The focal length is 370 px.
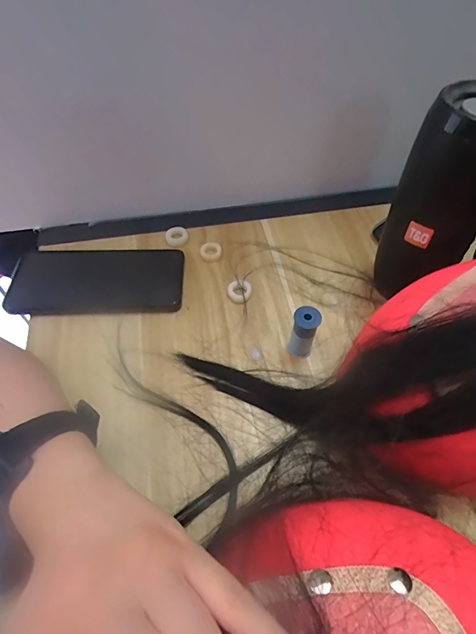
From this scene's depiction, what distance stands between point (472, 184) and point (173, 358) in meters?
0.27

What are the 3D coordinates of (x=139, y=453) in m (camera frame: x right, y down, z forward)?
(-0.073, 0.103, 0.284)

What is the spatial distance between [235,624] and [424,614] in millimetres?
71

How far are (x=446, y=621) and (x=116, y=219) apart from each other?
42.3cm

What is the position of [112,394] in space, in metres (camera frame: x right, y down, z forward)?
(-0.102, 0.064, 0.312)

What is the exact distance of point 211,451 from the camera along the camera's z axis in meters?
0.28

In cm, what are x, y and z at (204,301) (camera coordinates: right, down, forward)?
(-3.1, -1.4, 35.8)

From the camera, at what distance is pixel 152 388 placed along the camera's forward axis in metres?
0.32

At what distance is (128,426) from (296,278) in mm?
209

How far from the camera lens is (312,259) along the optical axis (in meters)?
0.40

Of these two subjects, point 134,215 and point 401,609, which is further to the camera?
point 134,215

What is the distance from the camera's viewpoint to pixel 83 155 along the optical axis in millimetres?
287

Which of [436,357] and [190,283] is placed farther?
[190,283]

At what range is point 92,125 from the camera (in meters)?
0.24

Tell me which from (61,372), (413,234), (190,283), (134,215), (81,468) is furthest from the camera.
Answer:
(134,215)

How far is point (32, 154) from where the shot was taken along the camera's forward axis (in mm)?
273

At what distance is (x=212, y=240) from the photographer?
405 millimetres

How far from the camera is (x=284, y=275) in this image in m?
0.38

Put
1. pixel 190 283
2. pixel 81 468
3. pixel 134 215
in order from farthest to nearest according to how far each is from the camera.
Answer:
1. pixel 134 215
2. pixel 190 283
3. pixel 81 468

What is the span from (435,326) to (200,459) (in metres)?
0.19

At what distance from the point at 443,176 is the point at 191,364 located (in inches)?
9.75

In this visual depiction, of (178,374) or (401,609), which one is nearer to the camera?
(401,609)

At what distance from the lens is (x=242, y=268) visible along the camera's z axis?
37.7 cm
